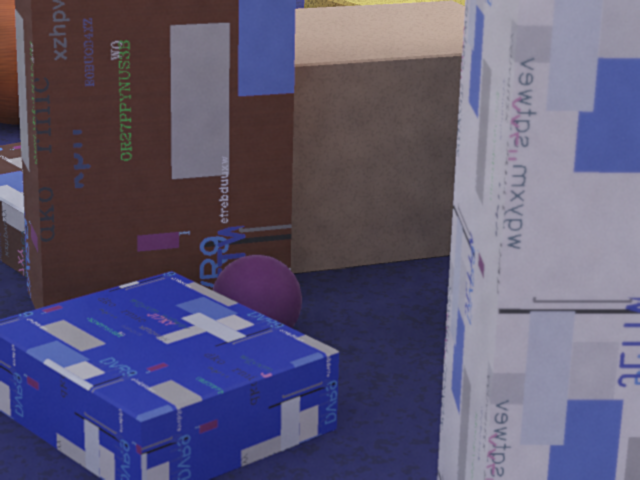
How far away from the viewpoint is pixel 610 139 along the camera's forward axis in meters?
0.311

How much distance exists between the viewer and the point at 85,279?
0.523 m

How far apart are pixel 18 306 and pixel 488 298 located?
10.11 inches

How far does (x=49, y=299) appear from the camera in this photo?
0.522m

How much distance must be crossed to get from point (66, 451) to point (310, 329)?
4.71 inches

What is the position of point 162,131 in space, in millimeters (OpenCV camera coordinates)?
(-53, -37, 515)

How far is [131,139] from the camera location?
51.2 cm

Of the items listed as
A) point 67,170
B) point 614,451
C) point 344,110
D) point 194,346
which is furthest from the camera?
point 344,110

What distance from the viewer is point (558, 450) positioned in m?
0.335

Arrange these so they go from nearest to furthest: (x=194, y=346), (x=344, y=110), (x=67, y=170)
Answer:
(x=194, y=346), (x=67, y=170), (x=344, y=110)

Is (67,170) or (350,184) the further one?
(350,184)

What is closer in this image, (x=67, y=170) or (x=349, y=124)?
(x=67, y=170)

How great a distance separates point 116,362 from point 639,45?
0.646 ft

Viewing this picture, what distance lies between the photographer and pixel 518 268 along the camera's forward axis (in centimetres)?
32.0

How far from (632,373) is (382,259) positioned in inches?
10.54

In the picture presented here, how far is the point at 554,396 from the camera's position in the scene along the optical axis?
1.085 ft

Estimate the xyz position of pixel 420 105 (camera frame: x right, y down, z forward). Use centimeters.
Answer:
(3.8, -5.1, 57.7)

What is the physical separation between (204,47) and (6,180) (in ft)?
0.416

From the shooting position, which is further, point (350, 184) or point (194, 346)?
point (350, 184)

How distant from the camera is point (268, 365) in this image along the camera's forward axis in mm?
440

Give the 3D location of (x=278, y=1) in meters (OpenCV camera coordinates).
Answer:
(-0.014, -0.080, 0.512)

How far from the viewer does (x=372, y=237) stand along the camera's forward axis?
588 millimetres
